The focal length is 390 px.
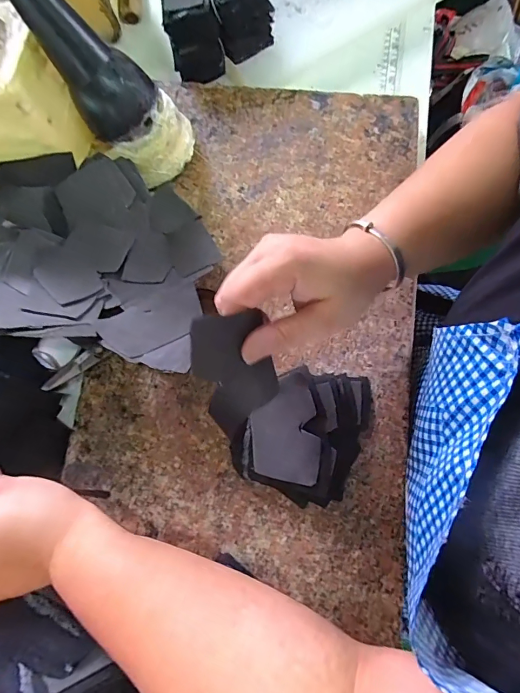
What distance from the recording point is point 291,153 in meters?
0.408

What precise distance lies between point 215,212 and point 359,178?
0.150 meters

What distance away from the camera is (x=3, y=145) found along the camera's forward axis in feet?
1.209

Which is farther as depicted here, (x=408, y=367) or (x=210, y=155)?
(x=210, y=155)

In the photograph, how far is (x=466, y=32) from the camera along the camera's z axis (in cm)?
73.3

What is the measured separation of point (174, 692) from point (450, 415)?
21.5cm

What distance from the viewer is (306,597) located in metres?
0.312

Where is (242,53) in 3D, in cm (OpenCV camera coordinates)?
(-1.7, -31.7, 43.2)

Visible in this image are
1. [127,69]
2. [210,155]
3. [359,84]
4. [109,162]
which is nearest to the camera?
[127,69]

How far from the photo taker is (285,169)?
15.95 inches

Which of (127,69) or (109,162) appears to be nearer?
(127,69)

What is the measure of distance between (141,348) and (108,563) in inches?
5.96

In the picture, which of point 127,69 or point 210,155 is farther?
point 210,155

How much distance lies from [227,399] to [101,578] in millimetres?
134

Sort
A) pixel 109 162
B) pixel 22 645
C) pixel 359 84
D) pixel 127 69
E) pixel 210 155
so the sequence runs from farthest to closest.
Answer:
pixel 359 84
pixel 210 155
pixel 109 162
pixel 127 69
pixel 22 645

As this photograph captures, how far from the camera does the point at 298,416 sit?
1.044 feet

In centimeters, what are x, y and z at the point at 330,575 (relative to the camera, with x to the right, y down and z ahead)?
(5.9, 19.0, 31.5)

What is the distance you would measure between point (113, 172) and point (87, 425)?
0.234 meters

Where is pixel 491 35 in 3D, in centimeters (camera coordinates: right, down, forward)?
(43.0, -57.5, 71.1)

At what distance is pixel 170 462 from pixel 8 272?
217 mm

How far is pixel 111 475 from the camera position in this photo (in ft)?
1.138

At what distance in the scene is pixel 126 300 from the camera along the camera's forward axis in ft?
1.159

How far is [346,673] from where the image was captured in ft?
0.709
